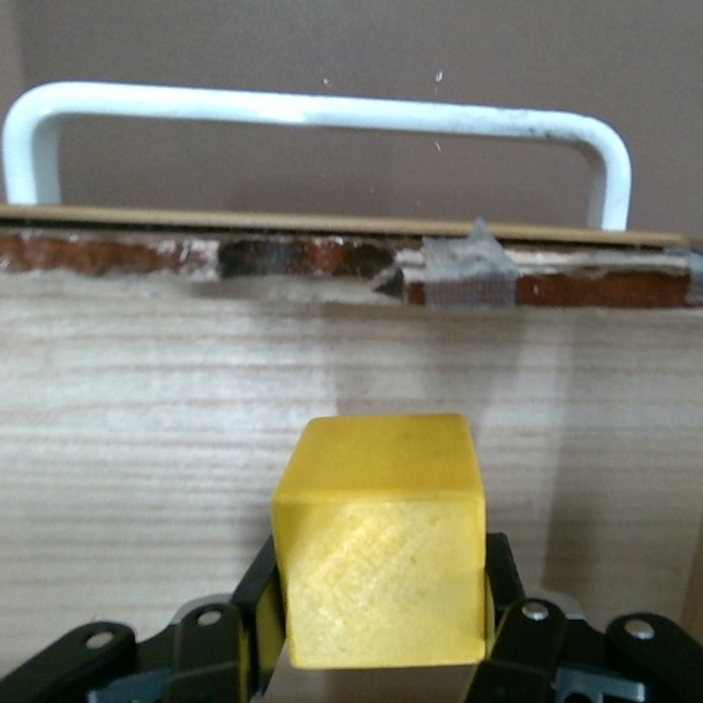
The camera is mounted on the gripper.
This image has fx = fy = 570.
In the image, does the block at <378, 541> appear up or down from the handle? down
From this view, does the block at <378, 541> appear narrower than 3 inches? Yes
